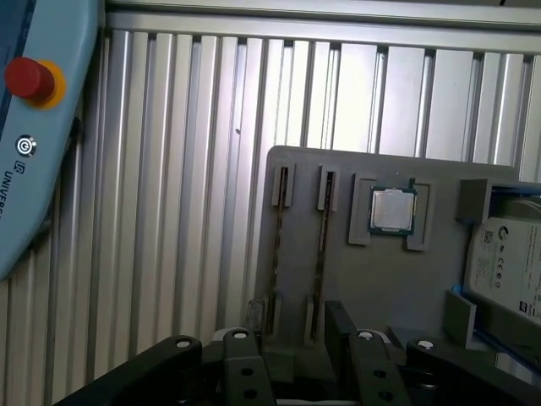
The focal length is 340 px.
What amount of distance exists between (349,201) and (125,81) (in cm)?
22.0

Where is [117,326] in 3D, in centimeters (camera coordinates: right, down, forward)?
(-14.0, 10.9, 30.2)

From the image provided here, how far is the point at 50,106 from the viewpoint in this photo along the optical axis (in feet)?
0.829

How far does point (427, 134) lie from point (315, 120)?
0.093 meters

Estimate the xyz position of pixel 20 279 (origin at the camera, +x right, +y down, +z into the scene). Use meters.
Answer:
(-0.232, 0.068, 0.307)

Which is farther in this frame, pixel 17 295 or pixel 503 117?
pixel 17 295

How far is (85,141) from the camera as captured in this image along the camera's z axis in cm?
29.6

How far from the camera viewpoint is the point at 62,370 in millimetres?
308

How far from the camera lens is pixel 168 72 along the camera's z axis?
28.9cm

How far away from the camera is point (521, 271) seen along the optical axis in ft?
0.686

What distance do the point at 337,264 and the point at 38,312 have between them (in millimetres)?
278

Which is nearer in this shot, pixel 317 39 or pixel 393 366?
pixel 393 366

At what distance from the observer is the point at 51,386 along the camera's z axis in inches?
12.29

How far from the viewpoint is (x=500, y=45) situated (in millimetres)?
271

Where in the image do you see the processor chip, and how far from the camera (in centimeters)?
[391, 211], 26.5 centimeters

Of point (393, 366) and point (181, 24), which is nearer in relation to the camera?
point (393, 366)

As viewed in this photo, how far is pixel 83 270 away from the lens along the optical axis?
30.1cm

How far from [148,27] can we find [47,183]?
0.156 metres
